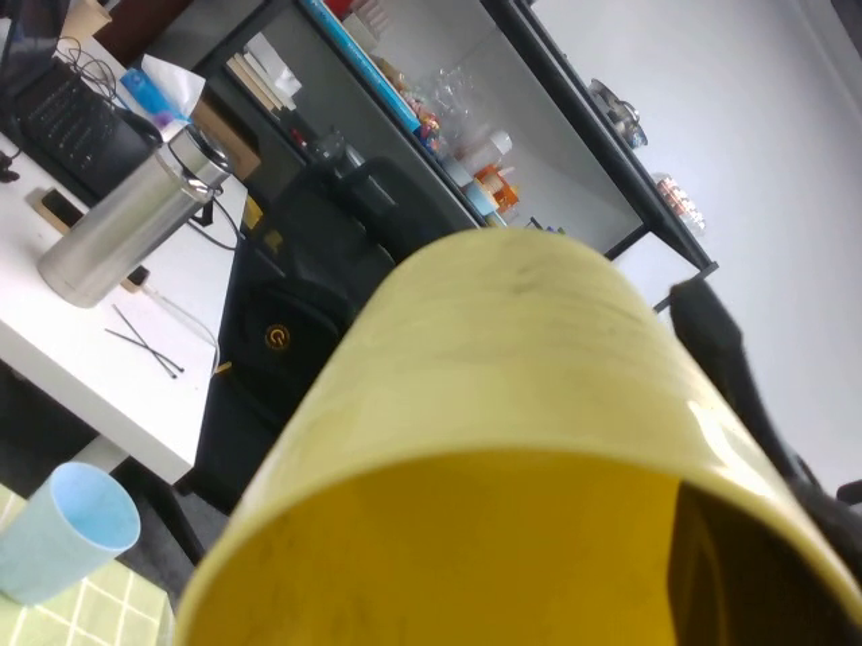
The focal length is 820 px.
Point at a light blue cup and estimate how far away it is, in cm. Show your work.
Location: (68, 530)
Opposite edges: (32, 495), (85, 574)
Size in pixels = √((85 − 32)² + (574 − 495)²) = 95 px
True size ≈ 7.4 cm
Depth = focal length × true size / size in pixels = 820 × 7.4 / 95 = 63.9 cm
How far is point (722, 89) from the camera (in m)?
2.299
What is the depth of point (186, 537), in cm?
247.2
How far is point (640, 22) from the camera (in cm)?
220.4
